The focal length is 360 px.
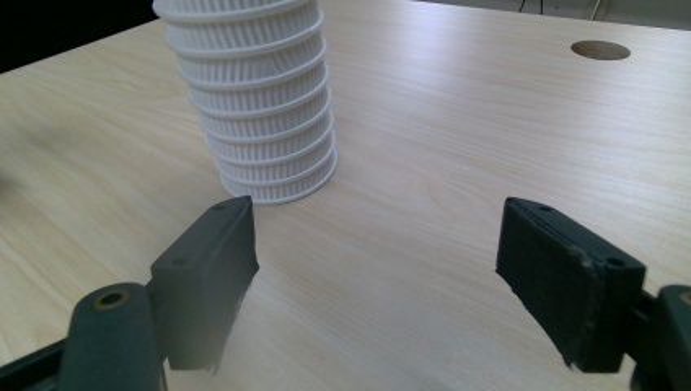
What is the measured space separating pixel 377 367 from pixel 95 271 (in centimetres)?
15.4

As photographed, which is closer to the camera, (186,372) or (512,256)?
(512,256)

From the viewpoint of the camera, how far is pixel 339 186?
0.222 meters

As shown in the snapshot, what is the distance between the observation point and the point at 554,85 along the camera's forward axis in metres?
0.300

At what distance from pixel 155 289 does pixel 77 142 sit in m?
0.288

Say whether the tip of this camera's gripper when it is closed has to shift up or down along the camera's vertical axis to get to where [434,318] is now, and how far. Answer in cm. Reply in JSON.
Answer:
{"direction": "down", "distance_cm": 4.7}

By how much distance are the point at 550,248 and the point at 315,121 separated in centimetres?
14.1

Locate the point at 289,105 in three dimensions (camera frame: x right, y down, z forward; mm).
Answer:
(-28, -45, 176)

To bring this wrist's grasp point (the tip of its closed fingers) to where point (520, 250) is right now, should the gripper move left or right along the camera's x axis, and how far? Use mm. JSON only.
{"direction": "right", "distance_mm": 35}

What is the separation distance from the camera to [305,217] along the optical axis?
20.4 centimetres

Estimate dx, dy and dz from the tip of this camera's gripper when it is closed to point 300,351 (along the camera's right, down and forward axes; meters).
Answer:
(-0.027, 0.058, 0.034)

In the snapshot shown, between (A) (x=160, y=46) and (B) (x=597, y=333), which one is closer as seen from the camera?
(B) (x=597, y=333)

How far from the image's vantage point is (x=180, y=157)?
25.8 centimetres

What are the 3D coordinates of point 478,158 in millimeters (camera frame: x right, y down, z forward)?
(88, -24, 234)

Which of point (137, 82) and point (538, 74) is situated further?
point (137, 82)

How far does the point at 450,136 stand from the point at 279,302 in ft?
0.548

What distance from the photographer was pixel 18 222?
0.218m

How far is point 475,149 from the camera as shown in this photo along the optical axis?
24.2 cm

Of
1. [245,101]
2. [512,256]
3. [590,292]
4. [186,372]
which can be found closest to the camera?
[590,292]

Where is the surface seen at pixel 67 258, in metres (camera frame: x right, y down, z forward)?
(-0.153, 0.035, 0.193)

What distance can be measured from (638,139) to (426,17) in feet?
0.964

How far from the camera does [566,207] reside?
0.198 m

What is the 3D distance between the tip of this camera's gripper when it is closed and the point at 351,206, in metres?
0.097

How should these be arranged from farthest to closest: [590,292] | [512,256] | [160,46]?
[160,46], [512,256], [590,292]

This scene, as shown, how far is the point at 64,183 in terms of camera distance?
245mm

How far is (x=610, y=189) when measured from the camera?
8.13 inches

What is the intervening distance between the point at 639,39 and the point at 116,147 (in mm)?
503
